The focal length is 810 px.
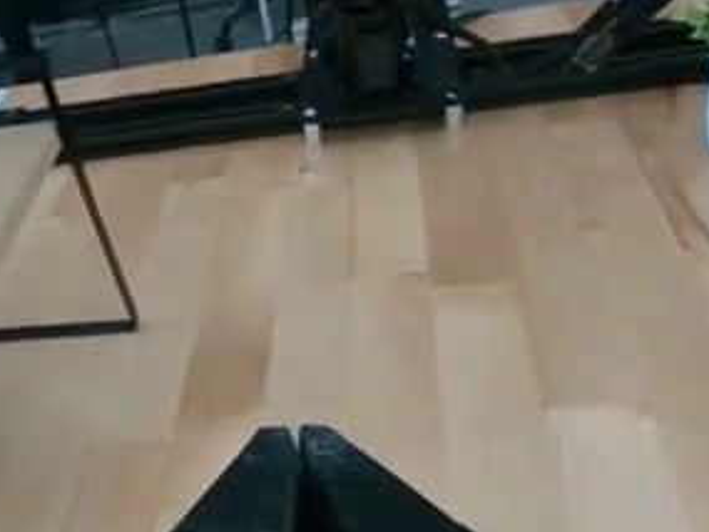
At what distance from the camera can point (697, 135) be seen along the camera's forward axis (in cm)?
59.3

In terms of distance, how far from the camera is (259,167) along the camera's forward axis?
0.63 meters

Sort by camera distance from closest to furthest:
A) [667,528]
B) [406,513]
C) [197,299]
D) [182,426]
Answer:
[406,513] < [667,528] < [182,426] < [197,299]

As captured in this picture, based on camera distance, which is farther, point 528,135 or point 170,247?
point 528,135

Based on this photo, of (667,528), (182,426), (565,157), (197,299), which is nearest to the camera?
(667,528)

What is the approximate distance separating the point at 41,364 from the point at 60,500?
0.367 feet

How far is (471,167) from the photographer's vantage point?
591 millimetres

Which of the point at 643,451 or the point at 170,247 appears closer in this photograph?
the point at 643,451

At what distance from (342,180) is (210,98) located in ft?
0.55

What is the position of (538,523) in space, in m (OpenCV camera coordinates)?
(0.079, 0.113, 0.363)

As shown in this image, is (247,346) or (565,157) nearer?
(247,346)

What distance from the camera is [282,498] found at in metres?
0.08

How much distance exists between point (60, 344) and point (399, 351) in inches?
8.27

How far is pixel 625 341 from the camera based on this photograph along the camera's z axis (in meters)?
0.45

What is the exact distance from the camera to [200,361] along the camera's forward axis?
18.14 inches

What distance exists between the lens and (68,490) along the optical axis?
392mm

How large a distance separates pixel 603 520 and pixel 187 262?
0.30 m

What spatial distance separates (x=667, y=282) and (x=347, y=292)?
17.6 centimetres

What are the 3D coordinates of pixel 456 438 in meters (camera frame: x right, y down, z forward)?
(0.048, 0.085, 0.403)

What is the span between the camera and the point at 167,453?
0.41m

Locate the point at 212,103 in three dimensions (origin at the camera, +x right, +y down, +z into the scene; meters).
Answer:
(-0.121, -0.137, 0.683)

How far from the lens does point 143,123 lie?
67.6 cm

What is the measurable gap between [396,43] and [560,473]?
367mm
